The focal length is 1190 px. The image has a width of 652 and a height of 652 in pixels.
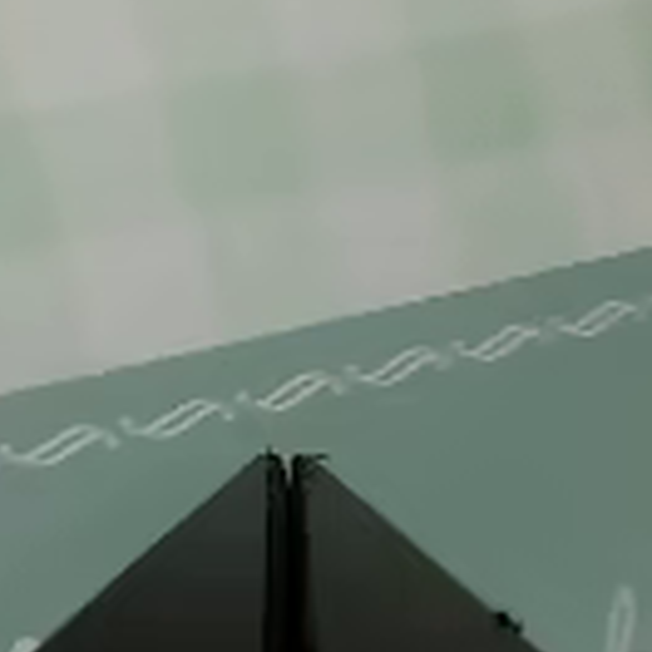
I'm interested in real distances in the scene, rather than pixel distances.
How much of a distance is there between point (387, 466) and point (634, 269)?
0.345 feet

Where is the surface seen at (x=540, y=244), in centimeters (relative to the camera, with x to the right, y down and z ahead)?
(6.8, -2.6, 37.8)

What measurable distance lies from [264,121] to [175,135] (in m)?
0.027

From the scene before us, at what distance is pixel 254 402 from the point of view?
1.153ft

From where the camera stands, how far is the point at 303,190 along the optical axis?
35.6cm

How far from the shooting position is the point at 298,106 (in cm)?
35.5

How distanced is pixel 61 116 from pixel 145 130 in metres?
0.024

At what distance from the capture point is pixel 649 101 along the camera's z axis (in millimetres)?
390

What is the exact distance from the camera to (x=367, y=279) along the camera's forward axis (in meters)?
0.361

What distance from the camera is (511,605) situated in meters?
0.378

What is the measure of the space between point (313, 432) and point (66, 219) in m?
0.096

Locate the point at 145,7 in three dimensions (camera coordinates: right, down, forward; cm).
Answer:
(-5.2, -9.2, 34.2)

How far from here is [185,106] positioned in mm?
345

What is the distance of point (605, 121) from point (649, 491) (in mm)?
122

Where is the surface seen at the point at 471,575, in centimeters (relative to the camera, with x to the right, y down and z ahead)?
(4.6, 7.8, 37.3)

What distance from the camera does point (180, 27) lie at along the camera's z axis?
34.5cm

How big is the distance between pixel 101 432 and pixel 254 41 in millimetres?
123

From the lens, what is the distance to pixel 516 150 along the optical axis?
1.233 feet
